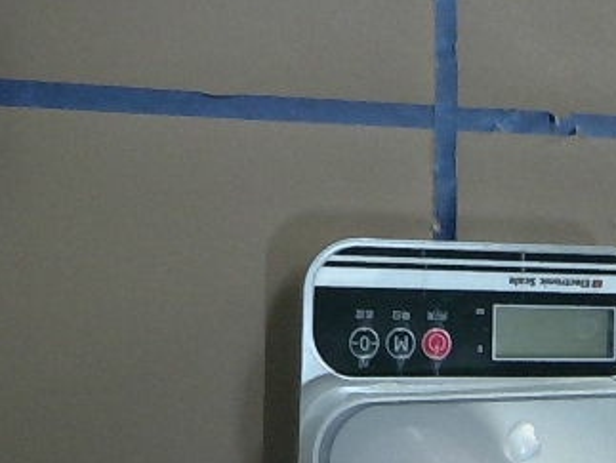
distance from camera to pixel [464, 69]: 36.9 centimeters
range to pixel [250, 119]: 34.5 centimeters
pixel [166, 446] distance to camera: 34.0 centimeters
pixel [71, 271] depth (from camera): 32.8 centimeters
